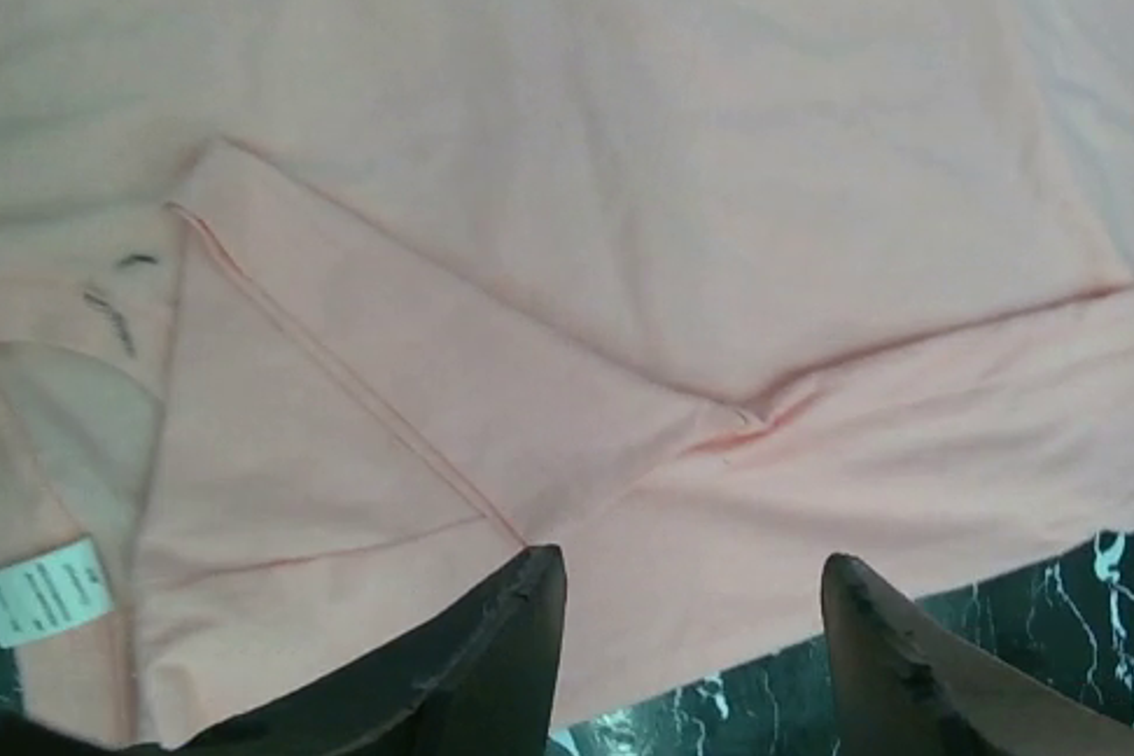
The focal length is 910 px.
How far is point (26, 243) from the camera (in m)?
0.275
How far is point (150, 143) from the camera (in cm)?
29.0
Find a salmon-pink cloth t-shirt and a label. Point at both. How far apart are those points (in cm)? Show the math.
Salmon-pink cloth t-shirt: pixel (703, 234), depth ≈ 36.2 cm
Label: pixel (43, 596), depth ≈ 28.6 cm
Gap in the image plane ≈ 24.8 cm
Depth gap = 36.2 − 28.6 = 7.6 cm
Total distance = √(gap in the image plane² + depth gap²) = √(24.8² + 7.6²) = 25.9 cm
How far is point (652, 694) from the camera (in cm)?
37.1
